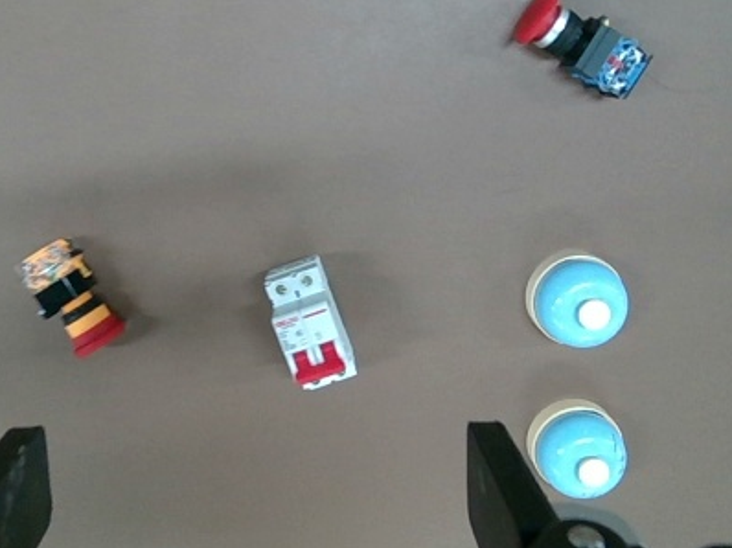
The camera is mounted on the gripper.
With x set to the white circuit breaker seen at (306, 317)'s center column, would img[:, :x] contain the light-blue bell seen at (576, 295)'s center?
no

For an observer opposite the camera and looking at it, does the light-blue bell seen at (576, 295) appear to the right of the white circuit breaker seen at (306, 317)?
no

